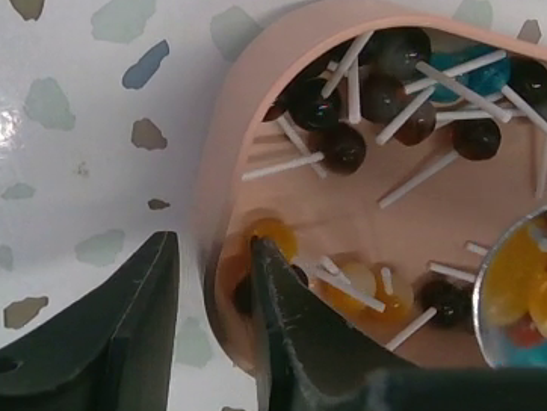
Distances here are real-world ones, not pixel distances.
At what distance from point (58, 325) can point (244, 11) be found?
100 mm

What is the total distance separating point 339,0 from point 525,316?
88mm

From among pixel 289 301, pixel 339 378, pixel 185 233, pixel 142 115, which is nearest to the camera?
pixel 339 378

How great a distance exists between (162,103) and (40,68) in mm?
33

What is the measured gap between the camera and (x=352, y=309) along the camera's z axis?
7.59 inches

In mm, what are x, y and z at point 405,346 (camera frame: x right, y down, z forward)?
(43, 46, 200)

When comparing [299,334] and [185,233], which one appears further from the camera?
[185,233]

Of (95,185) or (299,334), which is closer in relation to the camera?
(299,334)

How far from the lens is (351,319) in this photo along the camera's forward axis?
193 millimetres

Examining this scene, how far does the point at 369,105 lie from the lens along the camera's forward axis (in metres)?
0.161

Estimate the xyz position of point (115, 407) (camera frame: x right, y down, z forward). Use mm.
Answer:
(-21, 27, 81)

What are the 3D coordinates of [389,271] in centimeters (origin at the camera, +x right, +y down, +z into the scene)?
(3.8, 2.1, 19.9)

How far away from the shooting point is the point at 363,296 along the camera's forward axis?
0.192m

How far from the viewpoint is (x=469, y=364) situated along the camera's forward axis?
20.1 centimetres

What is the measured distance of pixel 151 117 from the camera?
0.528 ft

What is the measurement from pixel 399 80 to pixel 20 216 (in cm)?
11.2

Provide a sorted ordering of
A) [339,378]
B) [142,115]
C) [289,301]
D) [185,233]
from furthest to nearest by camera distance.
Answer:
[185,233]
[142,115]
[289,301]
[339,378]

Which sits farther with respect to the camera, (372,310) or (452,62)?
(372,310)

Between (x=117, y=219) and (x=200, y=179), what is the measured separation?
0.093 ft

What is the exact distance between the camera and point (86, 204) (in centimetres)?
16.7

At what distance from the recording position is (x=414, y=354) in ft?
0.655

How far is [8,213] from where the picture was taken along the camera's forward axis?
162 millimetres
